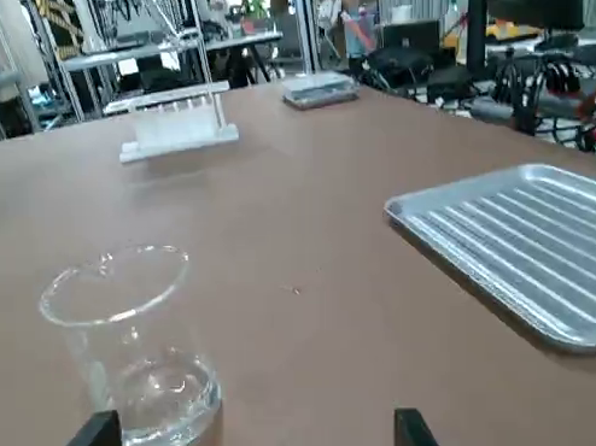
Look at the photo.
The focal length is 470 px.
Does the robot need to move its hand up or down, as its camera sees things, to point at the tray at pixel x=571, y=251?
up
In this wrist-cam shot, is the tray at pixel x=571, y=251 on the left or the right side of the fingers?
right
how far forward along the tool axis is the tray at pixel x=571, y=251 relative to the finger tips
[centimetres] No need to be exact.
22 centimeters
